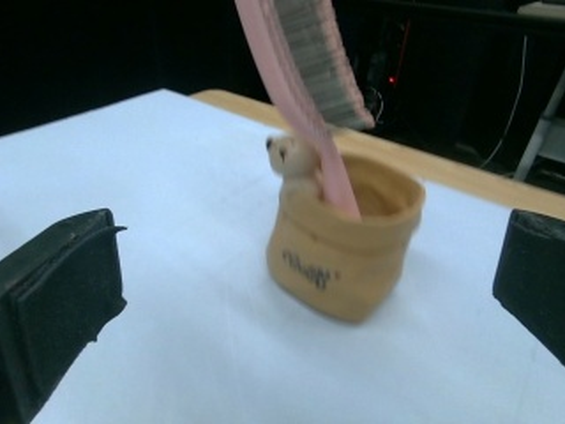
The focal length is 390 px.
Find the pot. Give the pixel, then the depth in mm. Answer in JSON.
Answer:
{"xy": [348, 242], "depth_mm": 193}

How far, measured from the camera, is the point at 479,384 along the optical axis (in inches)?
7.83

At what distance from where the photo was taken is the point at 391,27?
6.019ft

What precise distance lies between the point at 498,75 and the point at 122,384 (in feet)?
5.655

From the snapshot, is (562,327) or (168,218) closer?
(562,327)

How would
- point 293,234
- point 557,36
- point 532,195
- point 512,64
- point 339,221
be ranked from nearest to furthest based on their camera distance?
point 339,221 < point 293,234 < point 532,195 < point 557,36 < point 512,64

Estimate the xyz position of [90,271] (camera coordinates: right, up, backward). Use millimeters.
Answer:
(-37, -12, -74)

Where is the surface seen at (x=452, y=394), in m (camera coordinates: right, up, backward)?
(0.086, -0.092, -0.194)

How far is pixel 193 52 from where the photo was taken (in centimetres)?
140.9

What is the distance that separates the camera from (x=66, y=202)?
12.50 inches

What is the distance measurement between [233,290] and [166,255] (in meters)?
0.060

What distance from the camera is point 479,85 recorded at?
5.314ft

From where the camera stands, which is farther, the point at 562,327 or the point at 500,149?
the point at 500,149

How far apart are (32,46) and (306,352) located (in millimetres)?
1127

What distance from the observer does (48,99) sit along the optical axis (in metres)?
1.053

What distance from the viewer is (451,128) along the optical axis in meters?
1.574

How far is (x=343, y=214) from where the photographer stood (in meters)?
0.189

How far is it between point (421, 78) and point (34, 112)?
1554 mm
